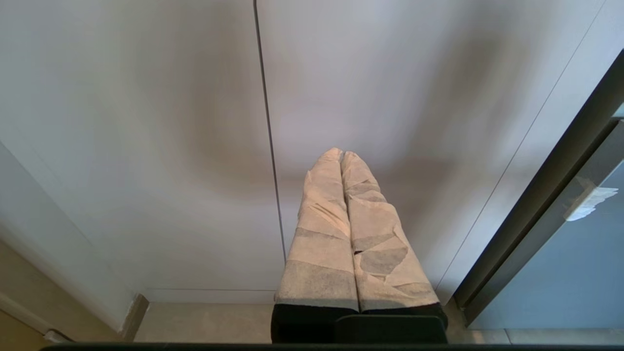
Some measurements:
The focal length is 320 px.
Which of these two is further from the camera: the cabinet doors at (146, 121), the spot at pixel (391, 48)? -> the cabinet doors at (146, 121)
